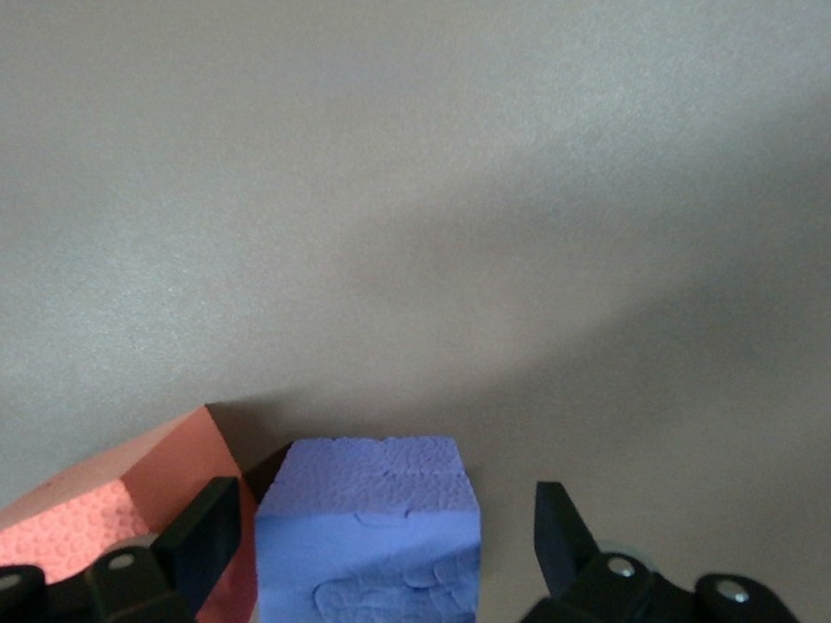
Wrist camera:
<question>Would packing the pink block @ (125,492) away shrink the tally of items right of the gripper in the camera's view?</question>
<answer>no</answer>
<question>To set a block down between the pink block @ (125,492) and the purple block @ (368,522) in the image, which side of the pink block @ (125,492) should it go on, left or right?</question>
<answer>right</answer>
